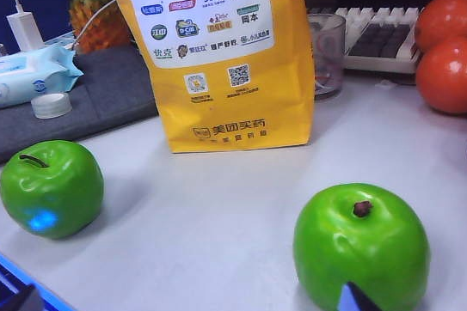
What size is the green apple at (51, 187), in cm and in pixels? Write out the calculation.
Real size: about 8.4 cm
Opposite edges: (31, 146), (74, 232)
Size in pixels = sqrt((74 - 31)^2 + (232 - 146)^2) = 96 px
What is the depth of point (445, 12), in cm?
42.5
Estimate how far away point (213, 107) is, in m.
0.385
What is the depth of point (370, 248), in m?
0.209
